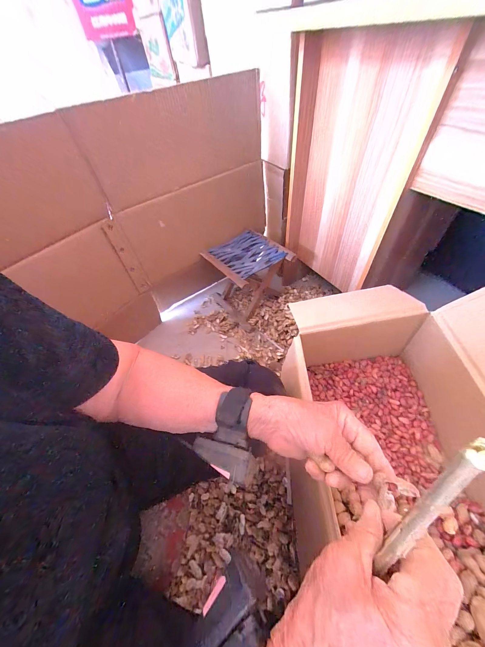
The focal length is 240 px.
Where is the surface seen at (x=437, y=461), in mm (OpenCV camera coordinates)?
(329, 233, 399)

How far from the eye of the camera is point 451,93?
401 millimetres

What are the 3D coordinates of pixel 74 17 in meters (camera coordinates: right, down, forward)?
(-0.832, -1.516, 1.169)

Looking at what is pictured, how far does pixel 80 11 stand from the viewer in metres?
1.32

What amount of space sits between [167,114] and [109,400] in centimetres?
70.1

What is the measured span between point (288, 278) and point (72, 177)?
0.79m

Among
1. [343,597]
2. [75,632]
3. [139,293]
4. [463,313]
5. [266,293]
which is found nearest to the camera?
[343,597]

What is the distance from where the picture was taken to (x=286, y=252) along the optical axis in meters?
0.80

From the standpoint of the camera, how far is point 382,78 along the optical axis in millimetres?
459

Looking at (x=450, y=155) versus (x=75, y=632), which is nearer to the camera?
(x=75, y=632)

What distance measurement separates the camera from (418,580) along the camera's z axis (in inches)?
5.73

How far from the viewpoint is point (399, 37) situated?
1.327ft

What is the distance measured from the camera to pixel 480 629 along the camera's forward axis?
0.800 ft

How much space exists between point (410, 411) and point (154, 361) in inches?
17.92

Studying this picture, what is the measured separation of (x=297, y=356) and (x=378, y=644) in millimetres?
317

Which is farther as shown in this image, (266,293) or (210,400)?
(266,293)

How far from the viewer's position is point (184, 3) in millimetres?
739

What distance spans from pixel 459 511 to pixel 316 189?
0.86m

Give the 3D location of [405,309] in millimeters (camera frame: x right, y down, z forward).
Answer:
(273, -24, 395)

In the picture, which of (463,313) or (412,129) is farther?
(412,129)

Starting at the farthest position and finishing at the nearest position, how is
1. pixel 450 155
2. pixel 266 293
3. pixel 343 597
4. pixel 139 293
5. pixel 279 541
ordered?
pixel 266 293 → pixel 139 293 → pixel 279 541 → pixel 450 155 → pixel 343 597

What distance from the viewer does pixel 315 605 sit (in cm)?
15.6

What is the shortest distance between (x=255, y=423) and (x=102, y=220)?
670 millimetres
